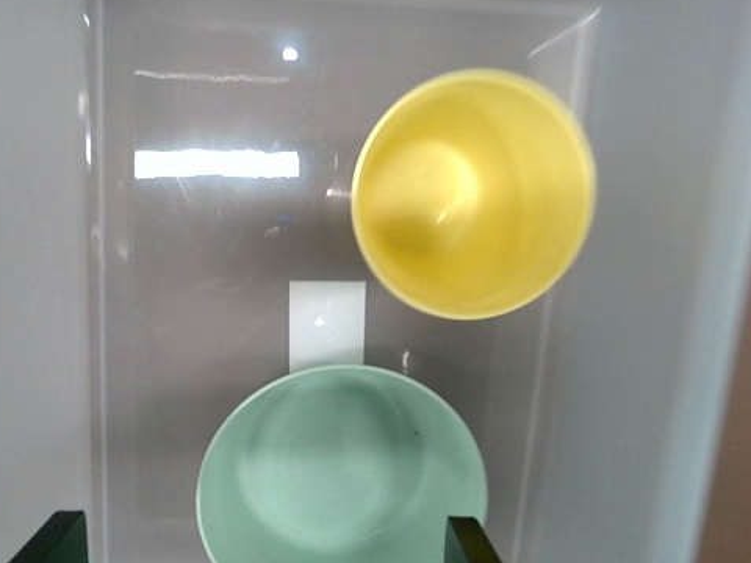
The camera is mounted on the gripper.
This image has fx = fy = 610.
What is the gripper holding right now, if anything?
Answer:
Nothing, its fingers are open
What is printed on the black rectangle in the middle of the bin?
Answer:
The rectangle is white and looks blank
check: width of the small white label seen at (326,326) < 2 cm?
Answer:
no
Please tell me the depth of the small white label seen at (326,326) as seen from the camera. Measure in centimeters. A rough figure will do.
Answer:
approx. 29 cm
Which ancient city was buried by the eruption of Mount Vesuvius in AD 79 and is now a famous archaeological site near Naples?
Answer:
The city was Pompeii.
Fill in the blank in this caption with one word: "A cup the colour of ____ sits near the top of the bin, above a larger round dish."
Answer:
Yellow
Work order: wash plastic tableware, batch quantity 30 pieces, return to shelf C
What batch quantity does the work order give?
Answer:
30 pieces
